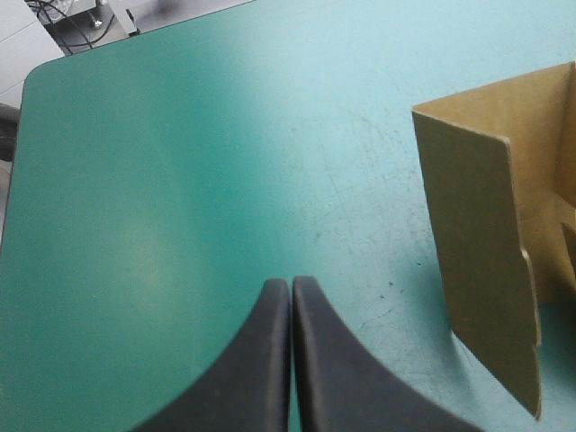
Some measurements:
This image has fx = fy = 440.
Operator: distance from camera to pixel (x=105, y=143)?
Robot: About 517 millimetres.
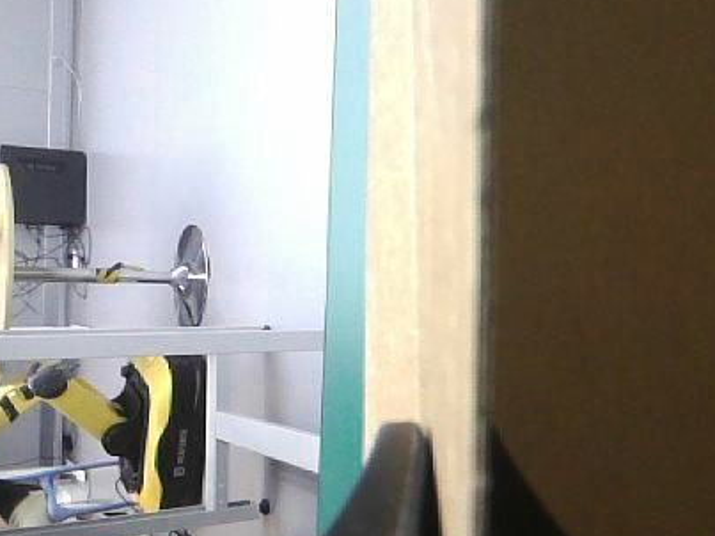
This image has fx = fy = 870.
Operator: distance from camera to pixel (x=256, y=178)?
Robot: About 2691 millimetres.
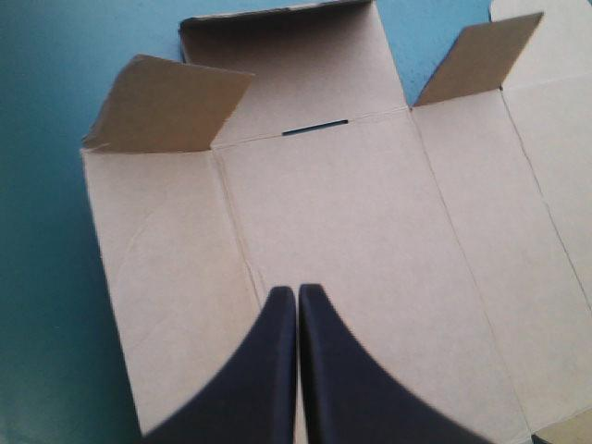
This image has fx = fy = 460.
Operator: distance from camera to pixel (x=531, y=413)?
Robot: About 369 millimetres.
